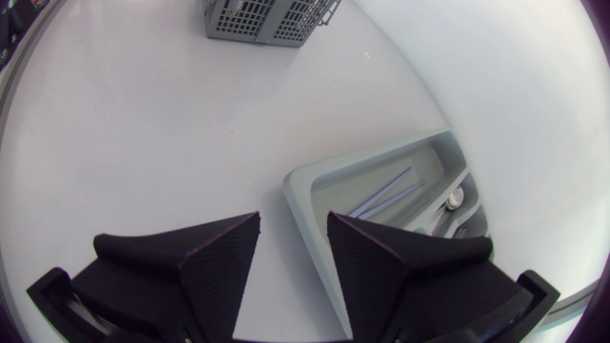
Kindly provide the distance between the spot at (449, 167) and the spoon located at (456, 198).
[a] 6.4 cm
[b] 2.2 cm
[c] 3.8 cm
a
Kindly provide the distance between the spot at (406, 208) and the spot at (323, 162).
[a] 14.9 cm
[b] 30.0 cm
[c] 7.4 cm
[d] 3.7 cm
a
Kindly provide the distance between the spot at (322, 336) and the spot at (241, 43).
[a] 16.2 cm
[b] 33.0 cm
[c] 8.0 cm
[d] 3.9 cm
b
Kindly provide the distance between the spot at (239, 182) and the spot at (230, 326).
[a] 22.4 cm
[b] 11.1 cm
b
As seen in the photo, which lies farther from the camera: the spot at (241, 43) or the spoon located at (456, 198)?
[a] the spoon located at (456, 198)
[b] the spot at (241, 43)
a
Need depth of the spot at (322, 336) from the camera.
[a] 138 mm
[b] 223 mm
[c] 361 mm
a
